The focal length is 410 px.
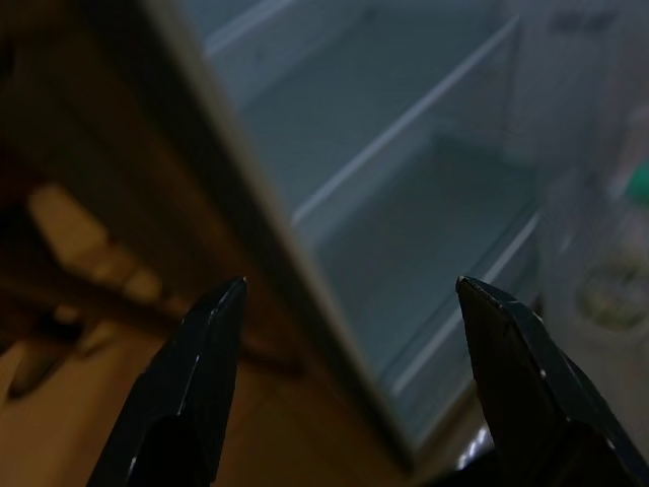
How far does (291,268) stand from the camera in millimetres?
283

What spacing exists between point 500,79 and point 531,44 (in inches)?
2.60

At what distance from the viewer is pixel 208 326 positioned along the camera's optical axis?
8.0cm

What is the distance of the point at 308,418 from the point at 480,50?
2.302ft

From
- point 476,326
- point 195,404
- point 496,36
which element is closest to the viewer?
point 195,404

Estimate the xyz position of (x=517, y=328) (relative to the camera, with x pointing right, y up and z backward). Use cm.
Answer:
(3.7, -1.6, -7.8)

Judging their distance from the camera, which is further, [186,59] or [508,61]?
[508,61]

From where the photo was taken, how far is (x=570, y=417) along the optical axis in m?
0.063

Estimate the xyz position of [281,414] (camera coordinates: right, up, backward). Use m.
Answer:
(-0.097, -0.346, -0.819)

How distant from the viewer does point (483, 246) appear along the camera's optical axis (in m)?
0.581

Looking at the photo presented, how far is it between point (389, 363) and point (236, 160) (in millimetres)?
374

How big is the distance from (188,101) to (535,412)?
186 millimetres

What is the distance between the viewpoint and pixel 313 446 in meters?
0.767

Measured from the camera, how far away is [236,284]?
0.100 m

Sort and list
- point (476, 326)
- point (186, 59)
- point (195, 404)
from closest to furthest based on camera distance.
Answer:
1. point (195, 404)
2. point (476, 326)
3. point (186, 59)

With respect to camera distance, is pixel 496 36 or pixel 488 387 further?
pixel 496 36

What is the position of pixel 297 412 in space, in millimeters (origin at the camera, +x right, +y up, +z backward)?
(-63, -339, -813)

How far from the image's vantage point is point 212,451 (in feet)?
0.236

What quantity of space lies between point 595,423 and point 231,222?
0.751 ft

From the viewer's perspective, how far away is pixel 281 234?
258 millimetres

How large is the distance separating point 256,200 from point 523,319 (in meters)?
0.179

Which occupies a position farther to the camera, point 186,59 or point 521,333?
point 186,59

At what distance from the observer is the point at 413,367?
497 millimetres
